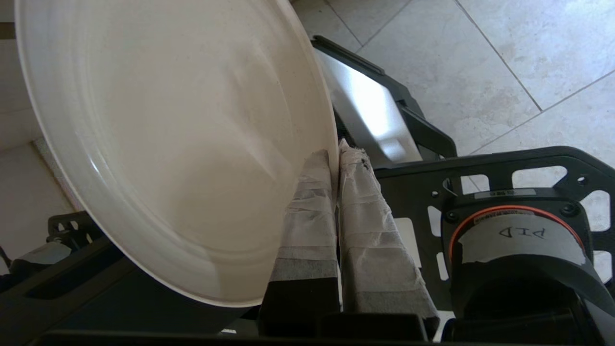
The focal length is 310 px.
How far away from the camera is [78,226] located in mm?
540

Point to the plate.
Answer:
(173,144)
